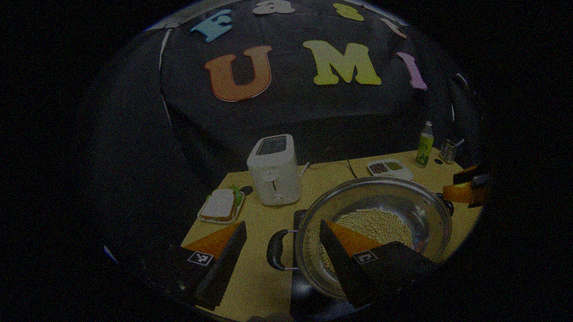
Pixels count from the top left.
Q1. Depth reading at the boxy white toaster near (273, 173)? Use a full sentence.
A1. From the look of it, the boxy white toaster near (273, 173) is 12.8 in from the camera.

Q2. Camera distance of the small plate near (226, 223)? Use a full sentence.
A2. The distance between the lens and the small plate near (226, 223) is 12.6 in.

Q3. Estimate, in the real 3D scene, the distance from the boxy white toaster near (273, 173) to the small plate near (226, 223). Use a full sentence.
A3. The estimated distance from the small plate near (226, 223) to the boxy white toaster near (273, 173) is 7.8 in.

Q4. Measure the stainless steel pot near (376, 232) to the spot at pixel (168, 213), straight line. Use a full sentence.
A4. A string stretched from the stainless steel pot near (376, 232) to the spot at pixel (168, 213) would measure 30.5 in.

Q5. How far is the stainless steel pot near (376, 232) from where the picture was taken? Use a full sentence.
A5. The camera depth at the stainless steel pot near (376, 232) is 7.5 in.

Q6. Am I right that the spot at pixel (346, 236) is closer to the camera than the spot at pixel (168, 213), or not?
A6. yes

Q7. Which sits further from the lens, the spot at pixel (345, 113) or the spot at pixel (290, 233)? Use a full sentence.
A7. Given the spot at pixel (290, 233) and the spot at pixel (345, 113), the farther one from the lens is the spot at pixel (345, 113).

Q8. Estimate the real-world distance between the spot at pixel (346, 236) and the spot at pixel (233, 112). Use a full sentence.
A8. Going straight from the spot at pixel (346, 236) to the spot at pixel (233, 112) covers 23.7 in.

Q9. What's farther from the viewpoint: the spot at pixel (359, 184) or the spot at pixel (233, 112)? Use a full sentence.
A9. Given the spot at pixel (359, 184) and the spot at pixel (233, 112), the farther one from the lens is the spot at pixel (233, 112).

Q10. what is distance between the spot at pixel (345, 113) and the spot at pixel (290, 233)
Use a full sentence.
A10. Measured in 3D, the distance from the spot at pixel (345, 113) to the spot at pixel (290, 233) is 21.4 in.

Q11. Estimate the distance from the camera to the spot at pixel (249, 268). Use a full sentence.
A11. Relative to the camera, the spot at pixel (249, 268) sits at a depth of 7.9 in.

